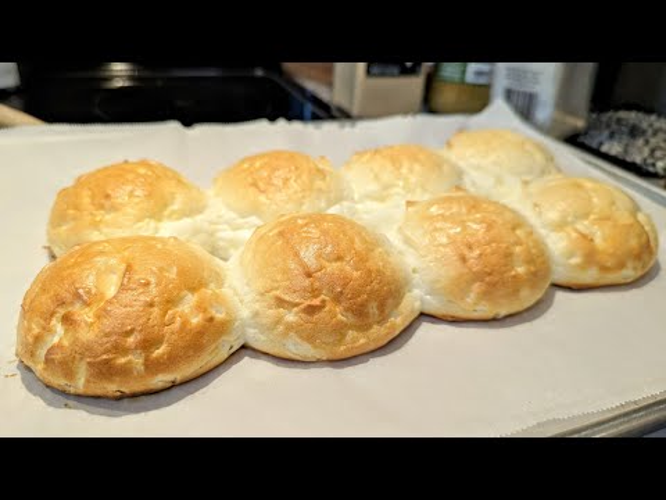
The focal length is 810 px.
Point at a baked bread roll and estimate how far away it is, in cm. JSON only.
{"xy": [128, 317], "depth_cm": 35.6}
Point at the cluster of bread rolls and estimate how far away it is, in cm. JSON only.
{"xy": [311, 257], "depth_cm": 38.8}
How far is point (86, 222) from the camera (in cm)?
42.3
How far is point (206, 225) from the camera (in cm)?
44.3
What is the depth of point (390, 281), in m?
0.396
